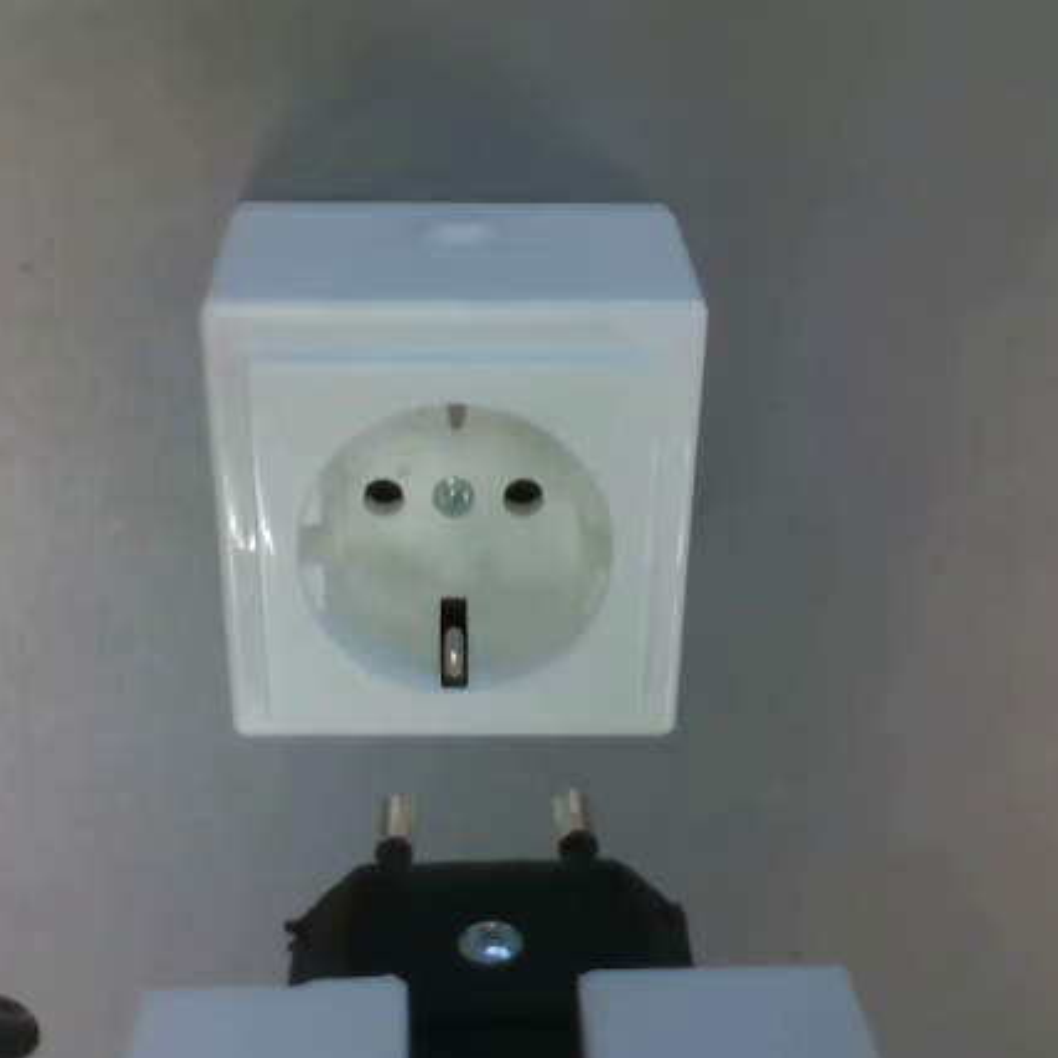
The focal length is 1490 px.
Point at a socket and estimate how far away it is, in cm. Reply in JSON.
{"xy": [454, 390], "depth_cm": 17.6}
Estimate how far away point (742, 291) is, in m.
0.22
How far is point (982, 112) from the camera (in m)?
0.21
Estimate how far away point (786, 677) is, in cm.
25.6
